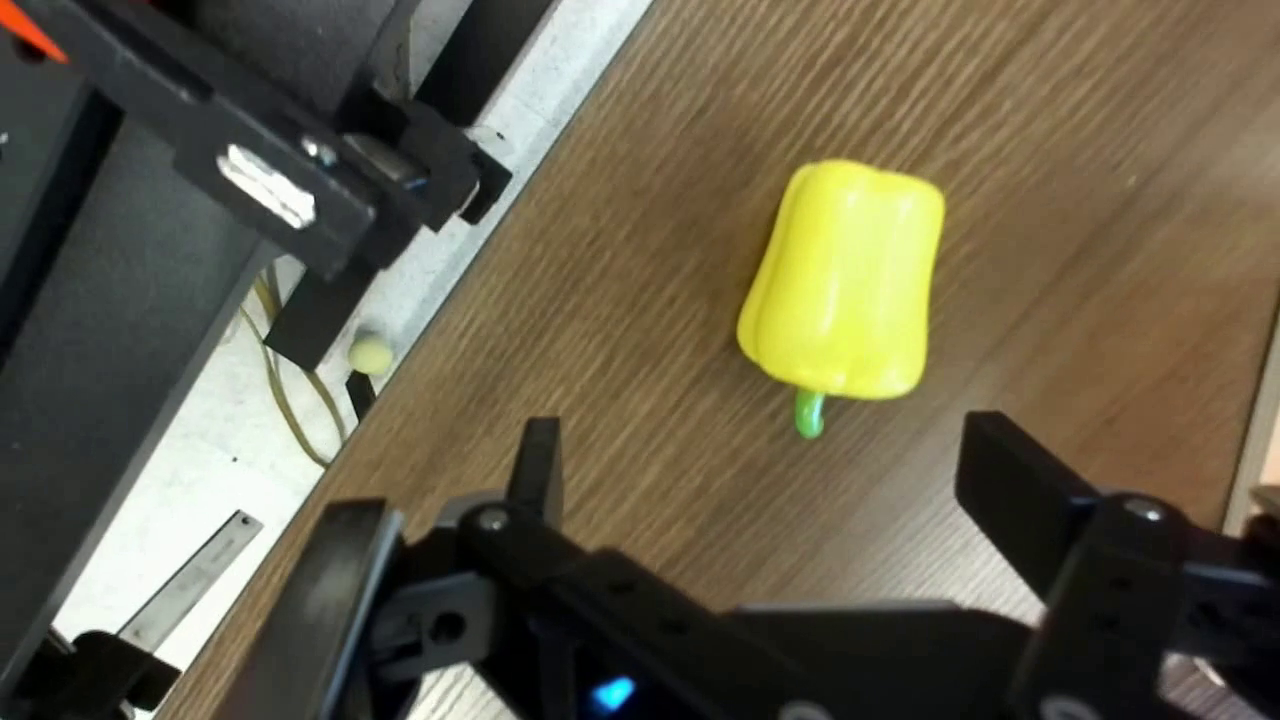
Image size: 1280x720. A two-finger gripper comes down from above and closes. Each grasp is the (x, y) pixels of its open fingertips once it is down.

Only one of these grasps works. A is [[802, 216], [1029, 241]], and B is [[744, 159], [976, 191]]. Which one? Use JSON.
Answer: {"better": "B", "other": "finger_hits_object"}

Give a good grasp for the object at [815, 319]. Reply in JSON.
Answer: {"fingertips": [[725, 244], [948, 297]]}

